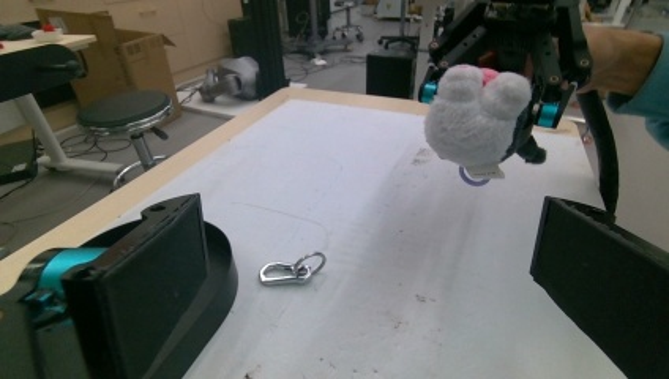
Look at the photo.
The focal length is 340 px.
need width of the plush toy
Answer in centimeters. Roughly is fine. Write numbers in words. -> Five centimetres
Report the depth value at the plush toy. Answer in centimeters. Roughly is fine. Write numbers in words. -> Nineteen centimetres
